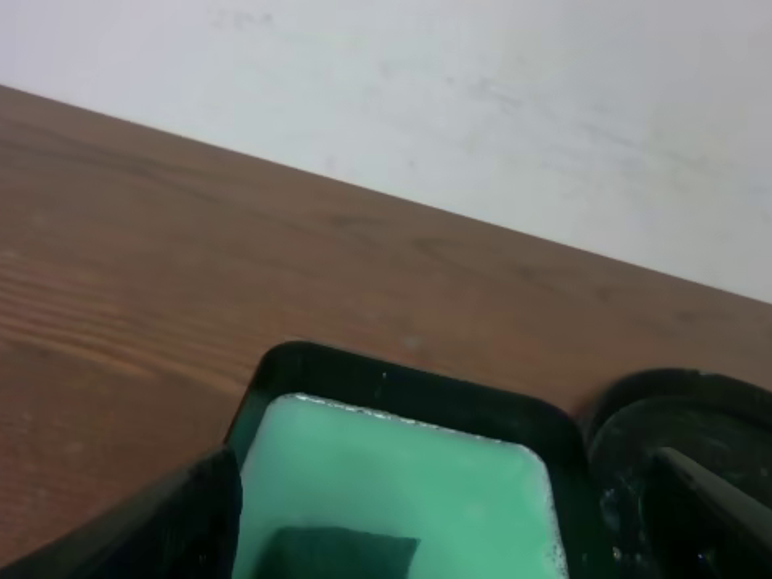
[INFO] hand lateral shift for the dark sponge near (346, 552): Left by 4.3 centimetres
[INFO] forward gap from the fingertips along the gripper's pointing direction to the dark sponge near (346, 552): 9.2 centimetres
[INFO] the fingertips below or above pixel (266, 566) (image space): Above
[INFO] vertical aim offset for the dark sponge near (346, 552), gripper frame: Down by 14.3 centimetres
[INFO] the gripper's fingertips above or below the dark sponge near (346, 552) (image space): Above
